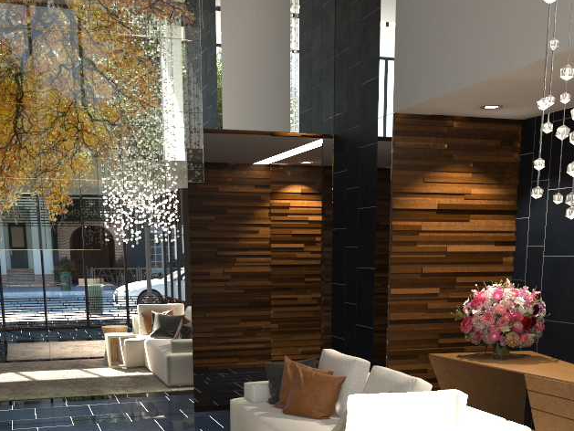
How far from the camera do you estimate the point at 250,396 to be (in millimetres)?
6318

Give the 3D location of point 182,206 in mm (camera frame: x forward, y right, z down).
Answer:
(8037, -1022, -71)

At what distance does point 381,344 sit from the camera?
7.30 metres

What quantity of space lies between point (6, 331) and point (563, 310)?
509 cm

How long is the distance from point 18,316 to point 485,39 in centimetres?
468

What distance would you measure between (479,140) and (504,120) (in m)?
0.29

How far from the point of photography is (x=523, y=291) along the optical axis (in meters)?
6.66

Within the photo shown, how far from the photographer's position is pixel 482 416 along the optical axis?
451 cm

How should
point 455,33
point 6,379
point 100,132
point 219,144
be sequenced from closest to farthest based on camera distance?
point 455,33
point 100,132
point 6,379
point 219,144

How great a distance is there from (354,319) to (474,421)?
354 centimetres

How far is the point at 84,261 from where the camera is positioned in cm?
770

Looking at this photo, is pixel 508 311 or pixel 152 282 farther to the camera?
pixel 152 282

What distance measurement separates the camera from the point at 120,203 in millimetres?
7847

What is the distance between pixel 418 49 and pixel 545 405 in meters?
3.03

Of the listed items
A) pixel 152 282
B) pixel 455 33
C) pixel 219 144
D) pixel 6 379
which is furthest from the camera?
pixel 219 144

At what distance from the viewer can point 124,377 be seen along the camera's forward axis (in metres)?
7.76

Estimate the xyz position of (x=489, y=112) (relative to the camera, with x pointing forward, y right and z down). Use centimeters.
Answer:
(730, 175, -84)

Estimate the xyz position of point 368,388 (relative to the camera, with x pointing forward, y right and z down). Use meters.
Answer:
(5.35, 0.56, 1.17)

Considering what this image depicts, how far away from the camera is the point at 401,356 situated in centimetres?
724

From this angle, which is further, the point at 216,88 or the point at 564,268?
the point at 216,88

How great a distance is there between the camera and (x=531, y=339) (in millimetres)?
6556

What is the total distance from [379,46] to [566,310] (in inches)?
112

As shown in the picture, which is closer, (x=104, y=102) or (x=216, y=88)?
(x=104, y=102)
